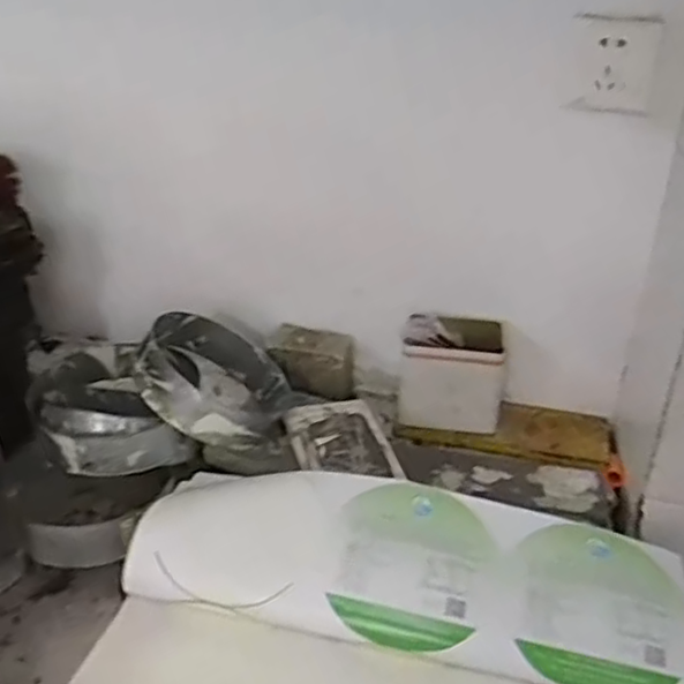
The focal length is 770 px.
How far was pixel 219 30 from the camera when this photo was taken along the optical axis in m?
0.923

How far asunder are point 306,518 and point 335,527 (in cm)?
2.9

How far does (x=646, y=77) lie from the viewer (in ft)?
2.552

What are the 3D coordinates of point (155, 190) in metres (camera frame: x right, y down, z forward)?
(-0.251, -0.203, 1.020)

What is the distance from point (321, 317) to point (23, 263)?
14.99 inches

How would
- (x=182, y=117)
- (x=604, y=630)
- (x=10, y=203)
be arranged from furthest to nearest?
(x=182, y=117)
(x=10, y=203)
(x=604, y=630)

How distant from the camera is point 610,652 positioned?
2.121 ft

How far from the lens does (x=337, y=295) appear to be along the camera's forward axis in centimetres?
102.4

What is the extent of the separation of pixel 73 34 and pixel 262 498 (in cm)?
64.0

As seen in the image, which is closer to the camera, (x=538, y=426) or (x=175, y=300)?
(x=538, y=426)

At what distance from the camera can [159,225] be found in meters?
1.036

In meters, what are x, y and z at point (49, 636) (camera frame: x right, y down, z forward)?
(-0.263, 0.264, 0.693)

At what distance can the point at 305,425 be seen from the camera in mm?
878

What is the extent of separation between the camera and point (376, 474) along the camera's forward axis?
2.544ft

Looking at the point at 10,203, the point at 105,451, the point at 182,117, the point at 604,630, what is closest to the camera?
the point at 604,630

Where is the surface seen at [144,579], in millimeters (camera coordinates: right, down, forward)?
(-180, 216, 702)

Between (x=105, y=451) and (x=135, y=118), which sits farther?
(x=135, y=118)

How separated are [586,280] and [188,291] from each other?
521 millimetres

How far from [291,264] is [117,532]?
16.57 inches

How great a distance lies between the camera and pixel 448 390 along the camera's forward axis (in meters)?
0.911

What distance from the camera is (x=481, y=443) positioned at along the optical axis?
921 mm

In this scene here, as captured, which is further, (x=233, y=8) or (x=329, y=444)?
(x=233, y=8)

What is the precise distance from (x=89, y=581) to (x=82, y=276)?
1.564 feet
